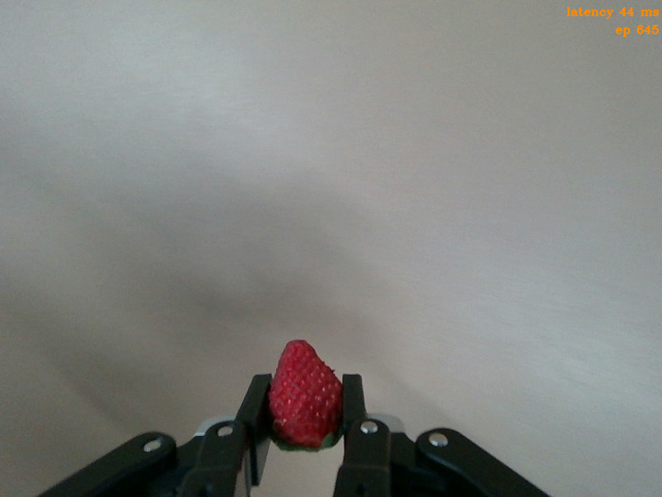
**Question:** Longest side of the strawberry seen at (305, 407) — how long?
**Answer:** 3.8 centimetres

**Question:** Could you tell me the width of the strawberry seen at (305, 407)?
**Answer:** 2.6 centimetres

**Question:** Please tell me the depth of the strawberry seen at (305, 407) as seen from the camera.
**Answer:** 13.2 centimetres

